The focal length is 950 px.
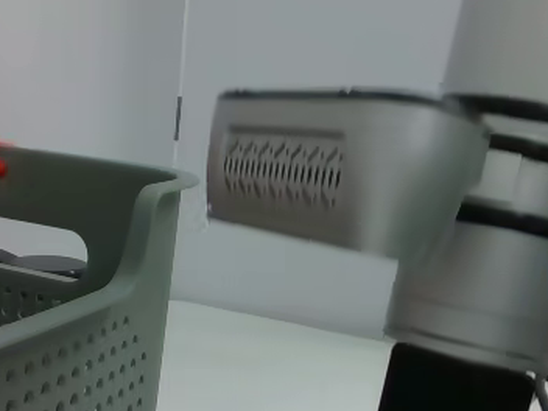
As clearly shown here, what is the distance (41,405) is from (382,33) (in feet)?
2.085

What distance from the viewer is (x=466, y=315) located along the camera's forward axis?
0.296 metres

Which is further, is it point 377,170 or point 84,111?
point 84,111

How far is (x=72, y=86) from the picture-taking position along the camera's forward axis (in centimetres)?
76.4

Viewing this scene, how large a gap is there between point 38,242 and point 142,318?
1.316 feet

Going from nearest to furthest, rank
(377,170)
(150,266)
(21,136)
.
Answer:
1. (377,170)
2. (150,266)
3. (21,136)

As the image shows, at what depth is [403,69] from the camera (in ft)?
2.883

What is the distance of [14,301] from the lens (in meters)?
0.479

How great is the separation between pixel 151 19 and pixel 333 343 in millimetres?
337

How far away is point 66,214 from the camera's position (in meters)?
0.459

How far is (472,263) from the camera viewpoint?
29.6 cm

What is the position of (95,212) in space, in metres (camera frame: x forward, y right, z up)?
(0.452, -0.086, -0.003)

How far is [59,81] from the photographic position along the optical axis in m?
0.747

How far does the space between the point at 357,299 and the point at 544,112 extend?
0.621 metres

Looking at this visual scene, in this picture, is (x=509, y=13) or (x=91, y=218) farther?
(x=91, y=218)

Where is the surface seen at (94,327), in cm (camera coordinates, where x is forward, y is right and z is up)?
(34.0, -6.5, -4.5)

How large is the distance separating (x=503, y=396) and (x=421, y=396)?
24mm

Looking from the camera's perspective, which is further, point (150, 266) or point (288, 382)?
point (288, 382)

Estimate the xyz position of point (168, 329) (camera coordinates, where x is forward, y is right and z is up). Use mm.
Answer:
(843, -94, -111)

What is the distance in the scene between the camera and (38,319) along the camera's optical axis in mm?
301

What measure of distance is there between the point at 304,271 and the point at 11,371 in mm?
639

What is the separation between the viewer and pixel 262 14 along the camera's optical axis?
0.908m

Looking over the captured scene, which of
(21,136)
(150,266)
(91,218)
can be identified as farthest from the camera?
(21,136)
